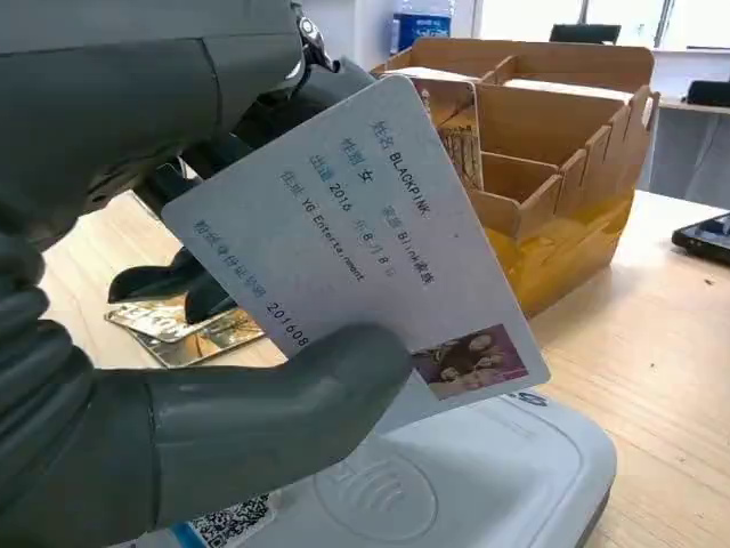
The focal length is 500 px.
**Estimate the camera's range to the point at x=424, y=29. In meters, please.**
0.540

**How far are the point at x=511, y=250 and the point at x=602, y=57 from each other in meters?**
0.181

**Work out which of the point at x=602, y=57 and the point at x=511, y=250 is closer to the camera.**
point at x=511, y=250

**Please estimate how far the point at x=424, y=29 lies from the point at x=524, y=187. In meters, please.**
0.348

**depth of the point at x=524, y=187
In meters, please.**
0.272

